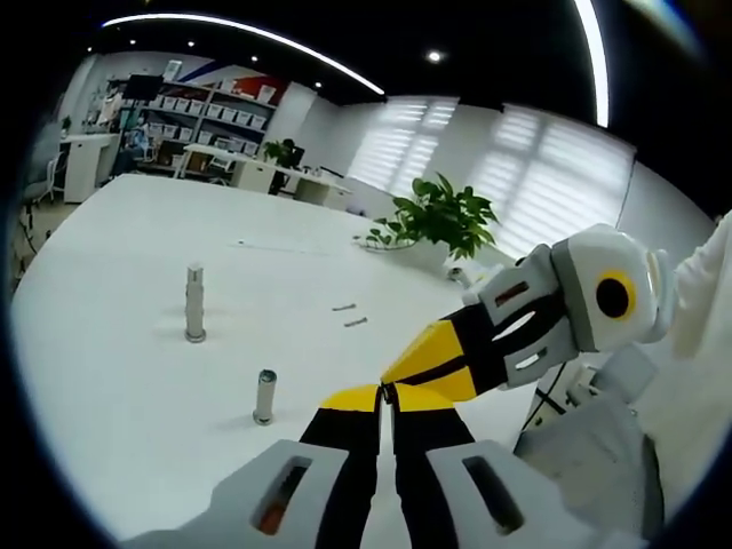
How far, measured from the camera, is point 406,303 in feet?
1.777

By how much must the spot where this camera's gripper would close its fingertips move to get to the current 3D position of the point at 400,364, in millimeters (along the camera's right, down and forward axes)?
(6, -14, 5)

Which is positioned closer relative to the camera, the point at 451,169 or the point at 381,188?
the point at 451,169

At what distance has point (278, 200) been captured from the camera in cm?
93.8

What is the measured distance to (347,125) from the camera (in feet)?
14.479

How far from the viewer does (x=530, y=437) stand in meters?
0.249

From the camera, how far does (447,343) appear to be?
0.394 ft

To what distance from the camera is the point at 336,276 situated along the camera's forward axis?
515mm

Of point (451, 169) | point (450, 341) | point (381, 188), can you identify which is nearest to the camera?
point (450, 341)

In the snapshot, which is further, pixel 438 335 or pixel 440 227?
pixel 440 227

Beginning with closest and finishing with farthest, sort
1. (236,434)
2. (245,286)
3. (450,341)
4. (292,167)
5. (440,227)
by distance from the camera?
(450,341) → (236,434) → (245,286) → (440,227) → (292,167)

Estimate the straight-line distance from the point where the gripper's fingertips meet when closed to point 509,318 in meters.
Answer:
0.080

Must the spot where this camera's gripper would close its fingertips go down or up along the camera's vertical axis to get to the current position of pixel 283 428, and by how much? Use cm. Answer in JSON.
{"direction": "down", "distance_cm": 7.4}

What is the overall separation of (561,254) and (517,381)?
8.0cm

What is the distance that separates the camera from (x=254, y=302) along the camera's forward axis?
1.017ft

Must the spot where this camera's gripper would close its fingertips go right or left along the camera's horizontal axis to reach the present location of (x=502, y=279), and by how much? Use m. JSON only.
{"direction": "right", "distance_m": 0.066}

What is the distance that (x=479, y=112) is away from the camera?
2.441m

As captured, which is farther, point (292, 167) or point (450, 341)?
point (292, 167)

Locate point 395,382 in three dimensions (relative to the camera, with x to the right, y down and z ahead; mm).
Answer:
(7, 55, 120)

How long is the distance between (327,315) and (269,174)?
2766 millimetres

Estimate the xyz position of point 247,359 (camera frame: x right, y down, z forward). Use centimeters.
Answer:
(-14.5, 8.7, 22.0)

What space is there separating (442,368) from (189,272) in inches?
10.34

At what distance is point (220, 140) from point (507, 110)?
4795 millimetres

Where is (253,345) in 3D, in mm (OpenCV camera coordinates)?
(-148, 77, 240)

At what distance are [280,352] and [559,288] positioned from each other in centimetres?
27.7

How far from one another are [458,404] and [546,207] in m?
2.415

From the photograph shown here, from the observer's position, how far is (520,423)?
0.291 meters
